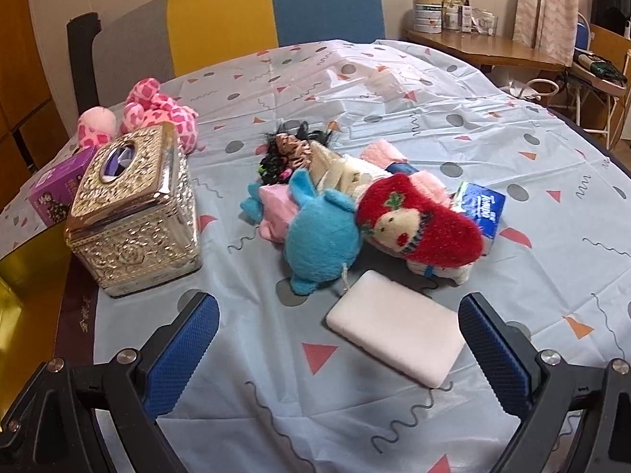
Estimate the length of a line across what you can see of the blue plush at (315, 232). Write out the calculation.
Actual size ≈ 5.8 cm
Edge pixels: (287, 231), (360, 236)
Size in the image = √((360 − 287)² + (236 − 231)²) = 73 px
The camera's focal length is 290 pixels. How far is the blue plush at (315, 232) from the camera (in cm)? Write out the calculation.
Distance = focal length × actual size ÷ size in the image = 290 × 5.8 ÷ 73 = 23.0 cm
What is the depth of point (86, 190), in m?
0.199
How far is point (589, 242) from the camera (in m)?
0.243
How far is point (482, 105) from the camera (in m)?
0.499
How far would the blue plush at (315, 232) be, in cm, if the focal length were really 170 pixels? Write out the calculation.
Distance = focal length × actual size ÷ size in the image = 170 × 5.8 ÷ 73 = 13.5 cm
